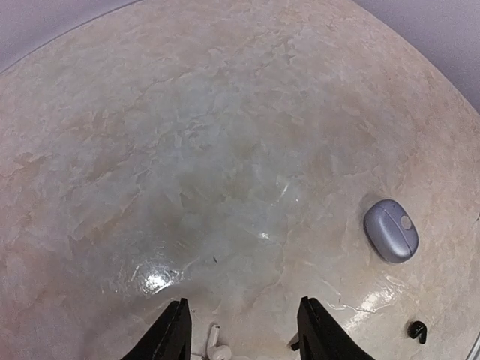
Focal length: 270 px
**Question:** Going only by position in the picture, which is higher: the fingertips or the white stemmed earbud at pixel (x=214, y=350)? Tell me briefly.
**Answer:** In the picture, the fingertips appear higher than the white stemmed earbud at pixel (x=214, y=350).

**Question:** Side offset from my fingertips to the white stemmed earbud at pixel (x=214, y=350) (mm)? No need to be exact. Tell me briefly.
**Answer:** For the white stemmed earbud at pixel (x=214, y=350): 21 mm left.

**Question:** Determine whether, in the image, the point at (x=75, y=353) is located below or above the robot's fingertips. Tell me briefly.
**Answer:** In the image, the point at (x=75, y=353) is below the robot's fingertips.

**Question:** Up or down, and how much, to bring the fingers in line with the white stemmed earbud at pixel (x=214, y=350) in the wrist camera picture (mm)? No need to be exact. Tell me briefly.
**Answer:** Roughly 102 mm down.

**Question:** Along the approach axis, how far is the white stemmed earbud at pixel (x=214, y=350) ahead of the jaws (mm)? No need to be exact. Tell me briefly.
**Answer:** 34 mm along the approach axis.

